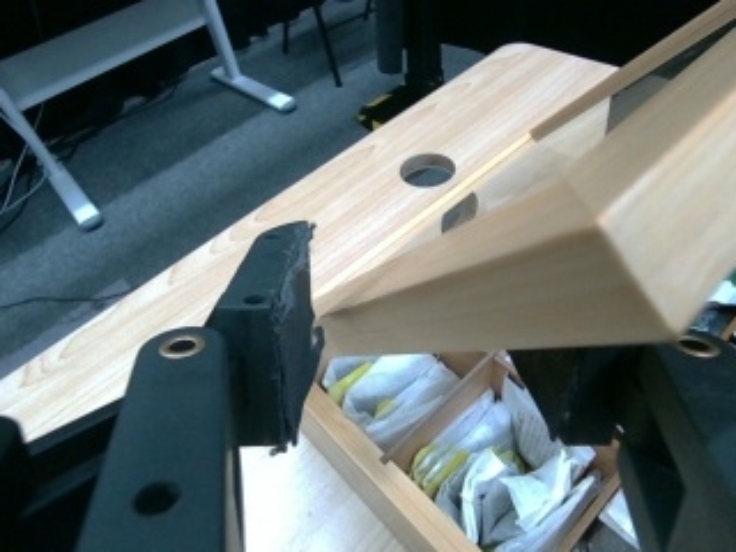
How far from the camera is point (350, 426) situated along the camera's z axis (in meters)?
0.218

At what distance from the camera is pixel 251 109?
186.9 cm

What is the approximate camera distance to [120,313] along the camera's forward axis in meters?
0.385

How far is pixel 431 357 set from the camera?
27.0 cm

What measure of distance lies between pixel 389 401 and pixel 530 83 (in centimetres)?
40.6

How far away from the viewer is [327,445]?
0.252 metres

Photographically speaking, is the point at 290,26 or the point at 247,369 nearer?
the point at 247,369

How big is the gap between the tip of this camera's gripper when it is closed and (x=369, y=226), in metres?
0.303

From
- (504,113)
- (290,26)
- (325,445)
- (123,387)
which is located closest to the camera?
(325,445)

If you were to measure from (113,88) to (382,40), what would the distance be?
114.0 centimetres

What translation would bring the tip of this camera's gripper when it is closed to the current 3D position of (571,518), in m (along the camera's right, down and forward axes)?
(0.067, 0.091, 0.077)

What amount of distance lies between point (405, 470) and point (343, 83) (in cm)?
186.4

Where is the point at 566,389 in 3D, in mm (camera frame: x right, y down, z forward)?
(33, 19, 83)

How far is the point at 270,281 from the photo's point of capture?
0.090 metres

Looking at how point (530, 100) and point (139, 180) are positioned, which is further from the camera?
point (139, 180)

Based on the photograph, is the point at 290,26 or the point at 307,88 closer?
the point at 307,88

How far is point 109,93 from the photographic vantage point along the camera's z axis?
75.53 inches

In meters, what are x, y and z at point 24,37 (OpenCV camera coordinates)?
(-1.103, -0.764, 1.599)

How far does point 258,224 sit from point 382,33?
46.49 inches

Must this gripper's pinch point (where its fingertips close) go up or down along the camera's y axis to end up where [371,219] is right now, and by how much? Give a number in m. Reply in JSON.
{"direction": "up", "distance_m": 0.049}

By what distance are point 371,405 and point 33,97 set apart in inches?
70.63

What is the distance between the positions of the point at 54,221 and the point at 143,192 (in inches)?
11.26

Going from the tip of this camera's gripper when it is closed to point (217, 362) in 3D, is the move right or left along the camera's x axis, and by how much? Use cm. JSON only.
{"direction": "left", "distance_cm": 3.2}

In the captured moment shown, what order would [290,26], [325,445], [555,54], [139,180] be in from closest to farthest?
[325,445] < [555,54] < [139,180] < [290,26]

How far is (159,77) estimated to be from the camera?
203.2cm

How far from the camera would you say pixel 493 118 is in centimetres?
48.9

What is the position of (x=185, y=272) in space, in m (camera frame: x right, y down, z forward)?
(-0.148, -0.003, 0.406)
